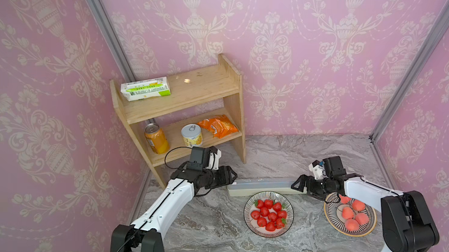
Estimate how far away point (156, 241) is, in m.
0.430
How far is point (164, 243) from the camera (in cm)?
87.4
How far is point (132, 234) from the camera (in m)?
0.458
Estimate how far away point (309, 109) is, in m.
1.127
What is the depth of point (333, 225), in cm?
88.0
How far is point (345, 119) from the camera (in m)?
1.182
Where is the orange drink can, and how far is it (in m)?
(156, 137), 0.798 m
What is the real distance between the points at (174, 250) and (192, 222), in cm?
12.2
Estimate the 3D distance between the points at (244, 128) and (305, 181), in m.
0.327
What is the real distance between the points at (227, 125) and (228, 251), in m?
0.492
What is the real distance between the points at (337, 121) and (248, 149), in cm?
49.2
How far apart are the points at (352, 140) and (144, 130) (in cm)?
101.1
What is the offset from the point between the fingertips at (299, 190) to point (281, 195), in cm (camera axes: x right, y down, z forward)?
-7.6, 2.3, 0.7
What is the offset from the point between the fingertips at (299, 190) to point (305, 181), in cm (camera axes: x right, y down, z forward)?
0.5, -4.5, -8.6
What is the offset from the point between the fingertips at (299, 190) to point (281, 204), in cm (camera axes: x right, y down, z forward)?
-7.6, 6.0, -0.7
